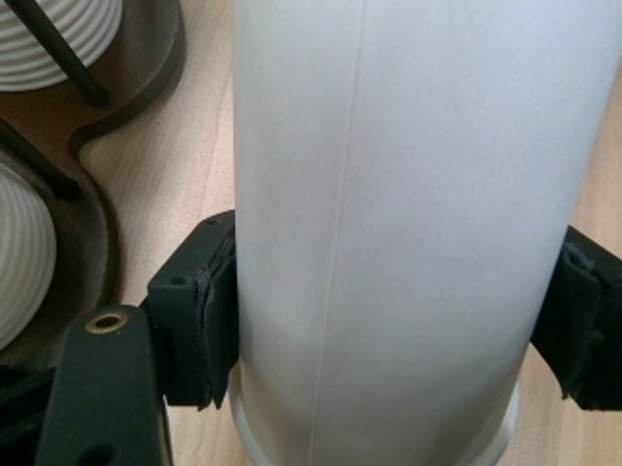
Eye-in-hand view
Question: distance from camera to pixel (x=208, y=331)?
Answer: 7.2 cm

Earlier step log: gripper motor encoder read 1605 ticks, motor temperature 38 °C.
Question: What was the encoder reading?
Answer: The encoder read 1605 ticks.

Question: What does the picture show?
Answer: A black gripper is holding a white cylindrical object with a seam above a light wood-grain surface, beside a brown holder of ridged white items.

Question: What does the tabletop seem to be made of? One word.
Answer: Wood

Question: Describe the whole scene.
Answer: A black gripper holds a large, smooth white cylindrical object with a visible seam and a rim at its lower end. Beneath it is a light wood-grain surface. On the left, ridged white round items sit in a dark brown holder with thin dark rods.

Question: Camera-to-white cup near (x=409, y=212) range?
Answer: 4.8 cm

